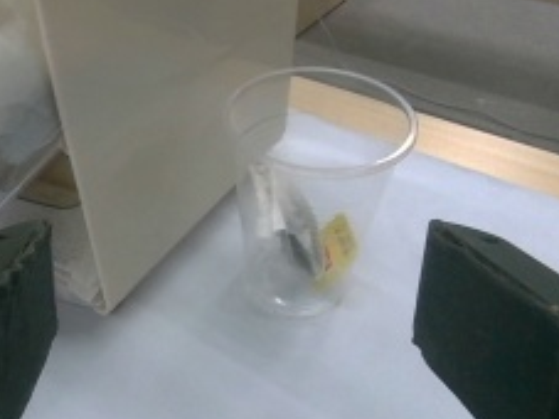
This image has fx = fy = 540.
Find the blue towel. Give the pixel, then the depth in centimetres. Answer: Not in frame.
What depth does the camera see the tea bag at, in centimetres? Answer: 21.8
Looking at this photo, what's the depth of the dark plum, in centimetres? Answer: Can't see any dark plum.
